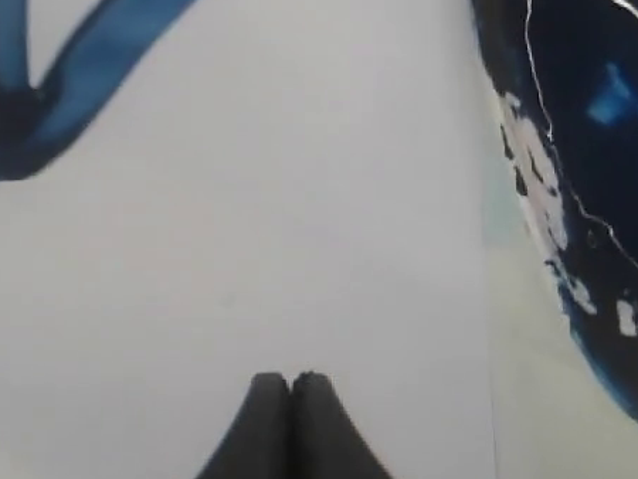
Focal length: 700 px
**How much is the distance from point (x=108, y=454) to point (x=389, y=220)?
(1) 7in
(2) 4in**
(2)

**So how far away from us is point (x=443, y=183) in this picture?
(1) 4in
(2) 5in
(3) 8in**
(3)

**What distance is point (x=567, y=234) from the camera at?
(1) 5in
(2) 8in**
(2)

